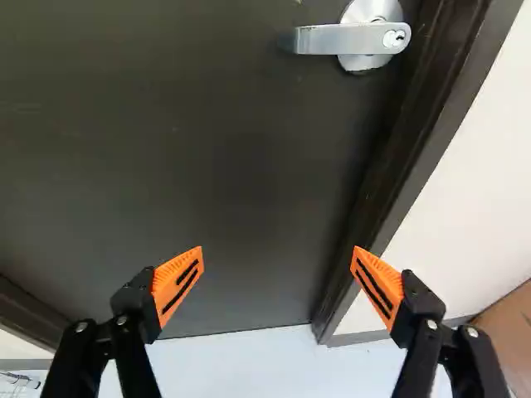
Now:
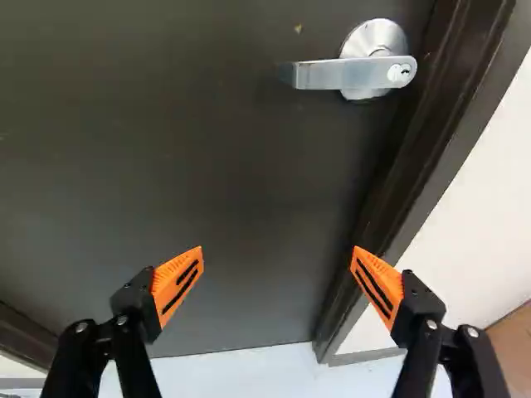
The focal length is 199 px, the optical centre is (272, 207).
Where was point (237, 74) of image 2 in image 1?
[240, 44]
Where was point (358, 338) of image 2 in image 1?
[355, 319]
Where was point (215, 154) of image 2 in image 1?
[218, 127]
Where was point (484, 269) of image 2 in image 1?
[478, 249]
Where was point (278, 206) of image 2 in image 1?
[278, 181]
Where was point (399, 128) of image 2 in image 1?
[396, 100]
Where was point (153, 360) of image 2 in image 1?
[156, 342]
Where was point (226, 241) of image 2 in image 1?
[228, 218]
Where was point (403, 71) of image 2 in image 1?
[398, 38]
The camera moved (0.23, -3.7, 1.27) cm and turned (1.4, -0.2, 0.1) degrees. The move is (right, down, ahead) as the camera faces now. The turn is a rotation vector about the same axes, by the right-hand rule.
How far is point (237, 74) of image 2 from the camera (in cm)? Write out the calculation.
Same point in image 1: (240, 44)
Lens distortion: small
With the camera's turn undone = (240, 44) rotated by (-1.4, 0.2, -0.1) degrees = (241, 52)
Shift in y = 52 − 74 = -22 px
Pixels from centre = 52 − 207 = -155 px
Depth = (focal length × move down − pixels from centre × move ahead) / shift = (199 × (-3.7) − (-155) × 1.27) / (-22) = (-736.3 − (-196.85)) / (-22) = -539.45 / (-22) = 24.5 cm
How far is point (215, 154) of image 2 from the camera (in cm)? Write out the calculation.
Same point in image 1: (218, 127)
Lens distortion: small
With the camera's turn undone = (218, 127) rotated by (-1.4, 0.2, -0.1) degrees = (219, 133)
Shift in y = 133 − 154 = -21 px
Pixels from centre = 133 − 207 = -74 px
Depth = (focal length × move down − pixels from centre × move ahead) / shift = (199 × (-3.7) − (-74) × 1.27) / (-21) = (-736.3 − (-93.98)) / (-21) = -642.32 / (-21) = 30.6 cm
